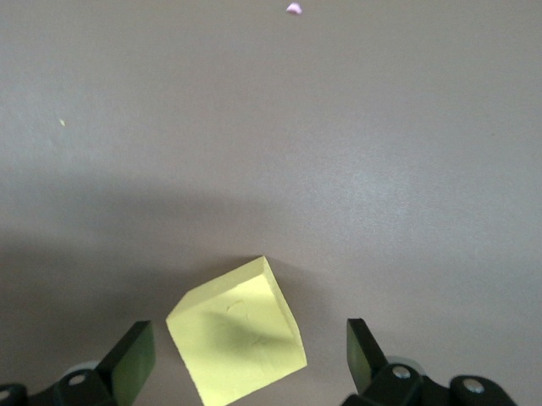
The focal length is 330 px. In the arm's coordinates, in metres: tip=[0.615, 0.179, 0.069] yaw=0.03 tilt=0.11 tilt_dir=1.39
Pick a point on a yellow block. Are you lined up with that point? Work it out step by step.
Yellow block: pixel (238, 337)
Spot straight below the gripper: (252, 310)
Offset right in the picture ≈ -0.008 m
Offset up in the picture ≈ -0.016 m
Picture right, in the arm's axes = (cos(yaw), sin(yaw)) = (cos(0.03), sin(0.03)) = (1.000, 0.030)
Picture up, in the arm's axes = (-sin(yaw), cos(yaw)) = (-0.030, 1.000)
Move = offset right × picture right + offset up × picture up = -0.008 × (1.000, 0.030) + (-0.016) × (-0.030, 1.000) = (-0.008, -0.016) m
New position = tip + move = (0.615, 0.179) + (-0.008, -0.016) = (0.607, 0.163) m
Distance to move = √((-0.008)² + (-0.016)²) = 0.018 m
Lined up (within 0.02 m)? 0.018 < 0.02, so yes
